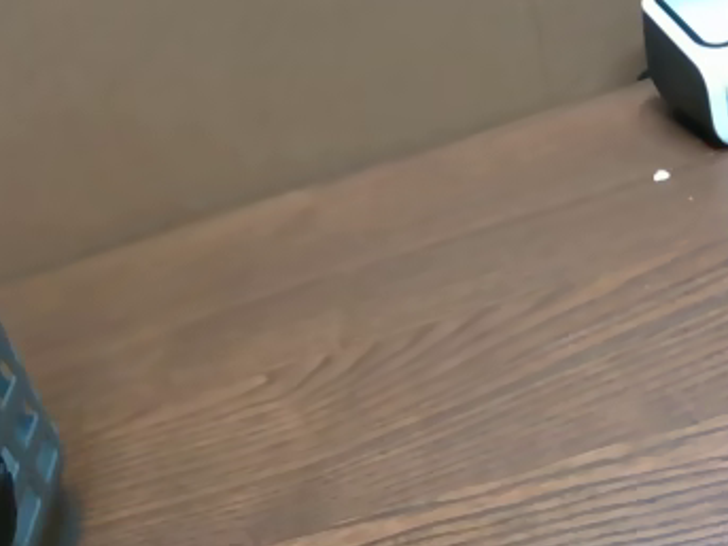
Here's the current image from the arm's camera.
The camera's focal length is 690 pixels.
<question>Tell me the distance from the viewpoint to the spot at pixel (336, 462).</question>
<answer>33.6cm</answer>
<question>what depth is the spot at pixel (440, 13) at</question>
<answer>56.2cm</answer>
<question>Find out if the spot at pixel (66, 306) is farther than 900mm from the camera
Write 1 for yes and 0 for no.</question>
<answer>0</answer>
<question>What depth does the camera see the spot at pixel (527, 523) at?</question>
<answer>27.8cm</answer>
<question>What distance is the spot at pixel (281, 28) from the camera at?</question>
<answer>56.3cm</answer>
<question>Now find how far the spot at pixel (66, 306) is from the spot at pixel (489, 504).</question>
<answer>41.2cm</answer>
